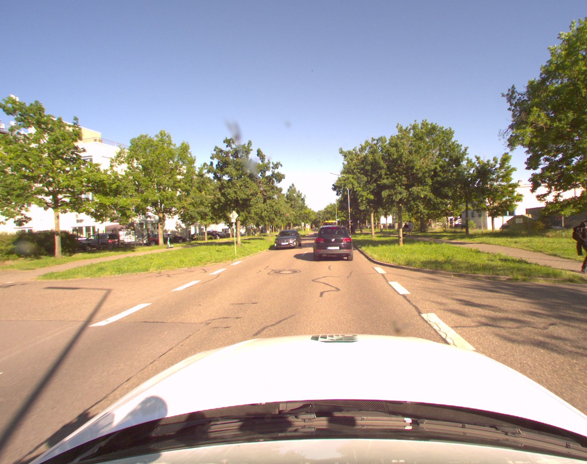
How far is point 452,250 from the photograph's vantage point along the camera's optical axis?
41.3ft

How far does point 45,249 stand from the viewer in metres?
24.8

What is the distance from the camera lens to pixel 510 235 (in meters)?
18.9

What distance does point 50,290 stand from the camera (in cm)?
999

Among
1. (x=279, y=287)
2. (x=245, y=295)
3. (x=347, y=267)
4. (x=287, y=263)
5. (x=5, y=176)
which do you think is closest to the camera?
(x=245, y=295)

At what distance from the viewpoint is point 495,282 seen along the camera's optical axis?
6929mm

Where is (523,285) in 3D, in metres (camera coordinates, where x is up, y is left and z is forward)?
(-1.33, -5.77, 6.40)

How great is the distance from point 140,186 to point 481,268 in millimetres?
29203

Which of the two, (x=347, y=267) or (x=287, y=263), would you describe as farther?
(x=287, y=263)

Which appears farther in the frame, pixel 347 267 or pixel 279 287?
pixel 347 267

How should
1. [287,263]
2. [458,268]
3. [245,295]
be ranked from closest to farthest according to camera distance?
[245,295], [458,268], [287,263]

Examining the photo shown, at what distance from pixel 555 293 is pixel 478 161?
26756mm

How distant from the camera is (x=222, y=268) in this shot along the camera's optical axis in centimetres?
1298

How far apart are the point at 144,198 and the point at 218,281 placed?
21984 mm

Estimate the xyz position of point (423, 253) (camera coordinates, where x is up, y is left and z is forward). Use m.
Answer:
(-0.97, -6.03, 12.34)

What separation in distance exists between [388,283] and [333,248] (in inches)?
181

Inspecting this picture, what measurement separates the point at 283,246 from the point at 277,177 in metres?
6.31

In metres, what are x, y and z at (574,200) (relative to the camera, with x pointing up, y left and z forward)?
(2.02, -18.19, 15.99)

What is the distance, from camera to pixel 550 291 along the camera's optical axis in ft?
18.6

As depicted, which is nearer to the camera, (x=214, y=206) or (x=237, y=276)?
(x=237, y=276)

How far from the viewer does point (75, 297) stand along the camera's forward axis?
8471 millimetres

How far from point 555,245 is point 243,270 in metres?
13.8

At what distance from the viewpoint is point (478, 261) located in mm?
9463
